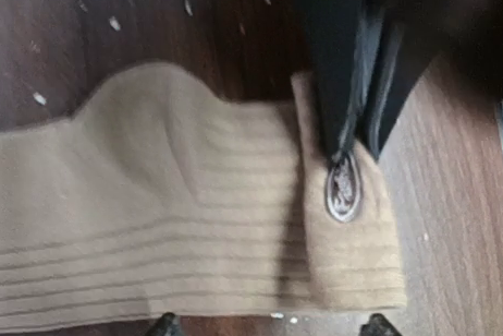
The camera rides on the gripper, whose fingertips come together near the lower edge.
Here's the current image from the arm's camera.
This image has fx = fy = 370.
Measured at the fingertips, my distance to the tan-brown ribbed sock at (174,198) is 58 millimeters.
